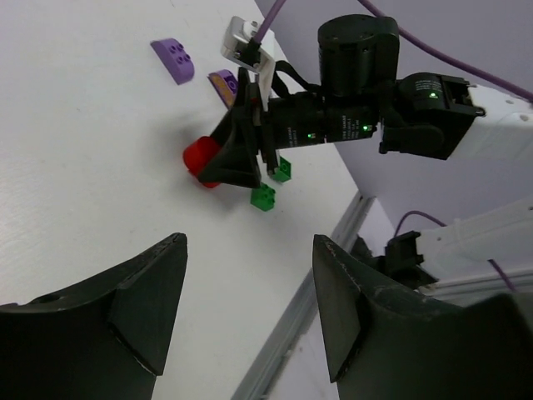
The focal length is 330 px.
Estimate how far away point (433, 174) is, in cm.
75.1
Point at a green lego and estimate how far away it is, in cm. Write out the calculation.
Location: (263, 200)
Edges: (251, 191), (274, 202)
Apparent span = sqrt((274 - 251)**2 + (202 - 191)**2) = 25 px
Actual span ~ 3.7 cm
Depth = focal length * actual span / apparent span = 330 * 3.7 / 25 = 48.8 cm
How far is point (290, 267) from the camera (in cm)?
50.1
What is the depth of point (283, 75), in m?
0.69
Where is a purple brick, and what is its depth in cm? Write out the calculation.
Location: (176, 60)
Edges: (165, 65), (184, 51)
Apparent span = sqrt((184 - 165)**2 + (65 - 51)**2) = 24 px
Actual span ~ 3.3 cm
Depth = focal length * actual span / apparent span = 330 * 3.3 / 24 = 45.4 cm
